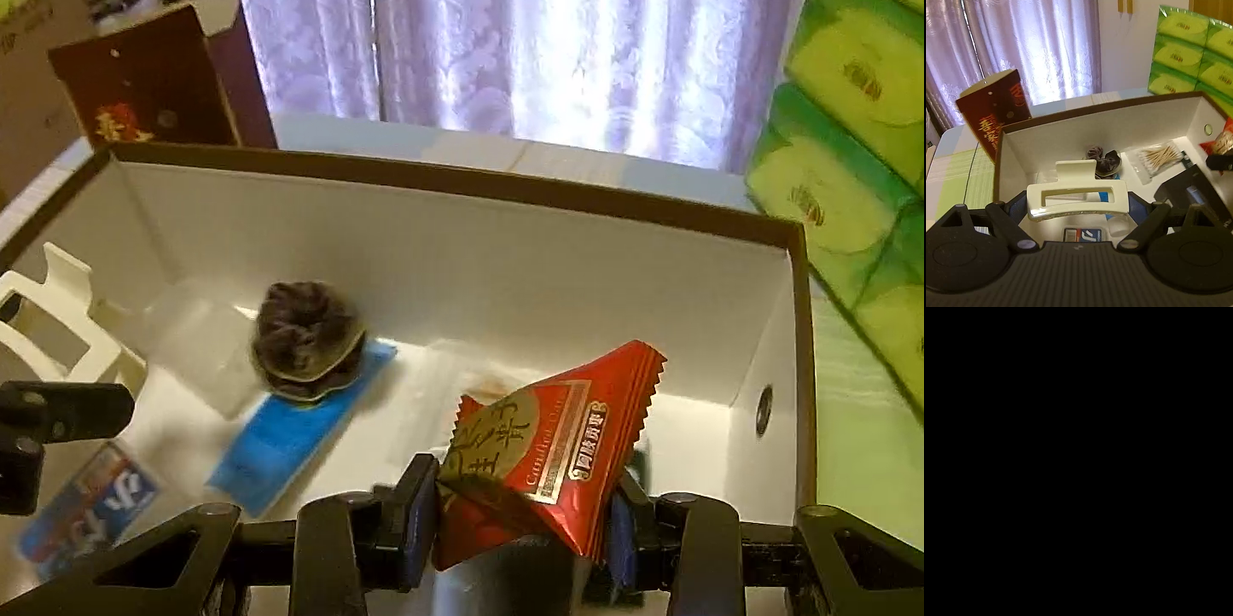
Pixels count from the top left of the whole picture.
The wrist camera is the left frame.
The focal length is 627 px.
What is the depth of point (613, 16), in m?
1.10
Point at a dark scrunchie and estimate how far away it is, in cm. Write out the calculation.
Position in the image: (304, 333)
Edges: (294, 404), (322, 283)
Apparent size = √((322 - 294)² + (404 - 283)²) = 124 px
Actual size ≈ 5.9 cm
Depth = focal length · actual size / apparent size = 627 · 5.9 / 124 = 29.8 cm
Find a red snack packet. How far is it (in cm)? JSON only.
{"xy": [550, 451], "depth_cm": 11.2}
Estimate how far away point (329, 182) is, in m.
0.26
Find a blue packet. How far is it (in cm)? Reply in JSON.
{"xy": [296, 442], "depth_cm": 26.2}
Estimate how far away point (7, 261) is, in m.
0.22
